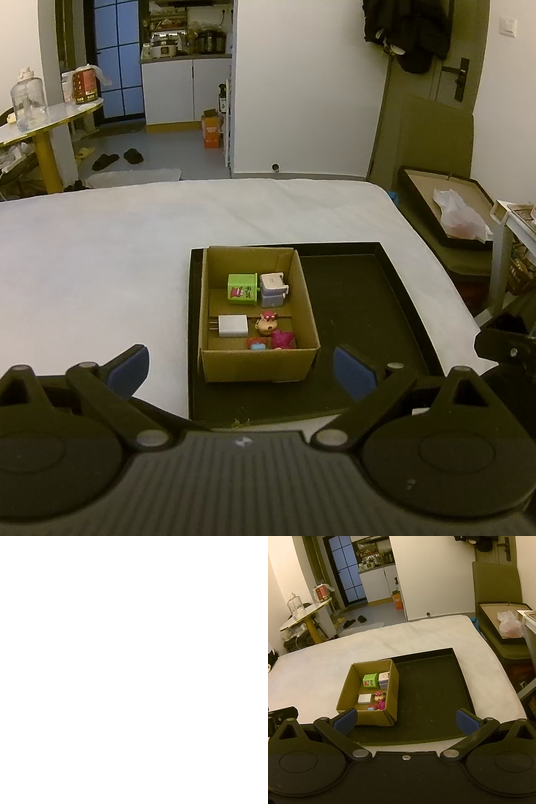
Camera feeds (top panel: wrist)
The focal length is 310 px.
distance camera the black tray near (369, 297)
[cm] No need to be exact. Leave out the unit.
58
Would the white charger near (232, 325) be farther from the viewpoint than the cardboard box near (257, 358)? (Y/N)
Y.
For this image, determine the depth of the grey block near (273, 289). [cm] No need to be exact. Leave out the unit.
50
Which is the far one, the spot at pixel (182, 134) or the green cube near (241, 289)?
spot at pixel (182, 134)
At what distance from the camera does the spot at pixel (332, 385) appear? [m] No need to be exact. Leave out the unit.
0.43
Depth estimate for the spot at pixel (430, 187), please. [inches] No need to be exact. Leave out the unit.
36
